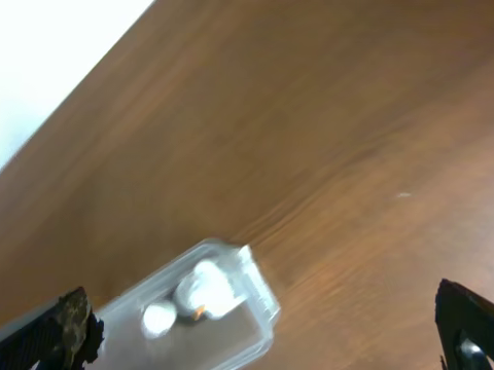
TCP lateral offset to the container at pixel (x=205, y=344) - Left 0.062 m.
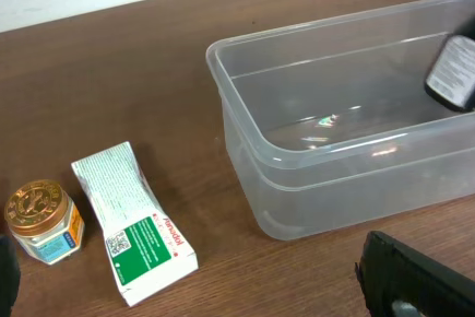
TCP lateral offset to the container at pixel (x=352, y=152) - Right 0.084 m.
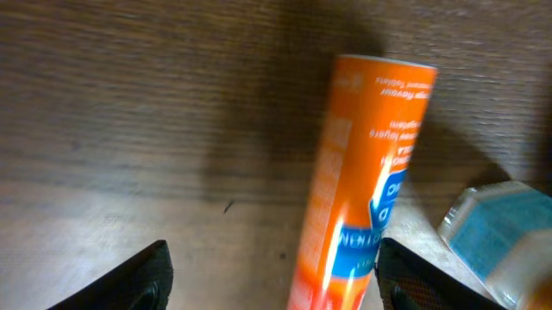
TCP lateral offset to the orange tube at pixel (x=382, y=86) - Right 0.029 m.
